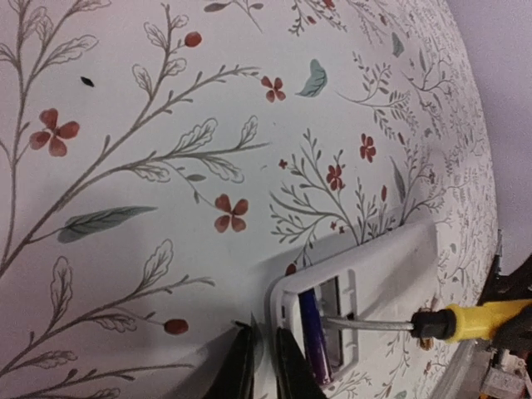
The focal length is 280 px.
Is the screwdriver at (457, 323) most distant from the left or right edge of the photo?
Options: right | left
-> left
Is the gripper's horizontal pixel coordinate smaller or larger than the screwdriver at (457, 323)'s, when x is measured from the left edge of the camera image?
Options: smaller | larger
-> smaller
